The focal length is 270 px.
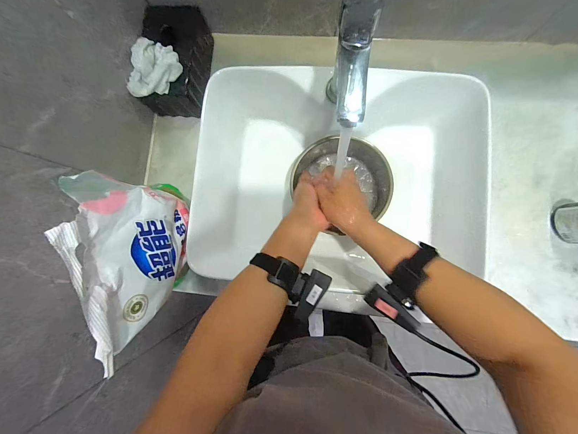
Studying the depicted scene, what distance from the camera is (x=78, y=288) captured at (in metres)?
0.28

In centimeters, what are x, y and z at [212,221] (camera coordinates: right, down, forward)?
(-14.2, 0.9, 49.2)

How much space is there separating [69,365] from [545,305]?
2.853ft

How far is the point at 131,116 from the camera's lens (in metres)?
0.54

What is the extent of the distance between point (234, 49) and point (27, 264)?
22.65 inches

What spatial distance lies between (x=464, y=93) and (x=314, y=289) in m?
0.41

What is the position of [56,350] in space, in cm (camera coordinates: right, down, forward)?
(-36.8, 21.1, 42.3)

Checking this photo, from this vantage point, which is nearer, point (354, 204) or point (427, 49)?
point (354, 204)

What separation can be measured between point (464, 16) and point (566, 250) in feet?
1.62

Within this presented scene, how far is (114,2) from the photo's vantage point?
47.0 centimetres

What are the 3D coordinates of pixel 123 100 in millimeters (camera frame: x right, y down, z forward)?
(-322, -226, 516)

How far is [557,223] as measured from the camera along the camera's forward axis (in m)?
0.53

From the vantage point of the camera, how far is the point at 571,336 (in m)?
0.52

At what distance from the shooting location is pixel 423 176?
53.2 cm

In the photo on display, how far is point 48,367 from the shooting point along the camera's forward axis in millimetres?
414

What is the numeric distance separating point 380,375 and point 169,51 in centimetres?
62.4

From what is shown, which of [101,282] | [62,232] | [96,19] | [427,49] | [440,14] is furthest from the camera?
[427,49]

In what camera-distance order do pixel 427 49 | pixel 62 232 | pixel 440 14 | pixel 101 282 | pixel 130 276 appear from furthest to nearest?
pixel 427 49 > pixel 440 14 > pixel 130 276 > pixel 101 282 > pixel 62 232

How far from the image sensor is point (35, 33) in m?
0.35

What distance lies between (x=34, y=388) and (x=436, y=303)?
57.3cm

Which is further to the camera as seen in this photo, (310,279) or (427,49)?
(427,49)

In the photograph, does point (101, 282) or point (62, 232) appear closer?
point (62, 232)

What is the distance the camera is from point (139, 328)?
0.37m
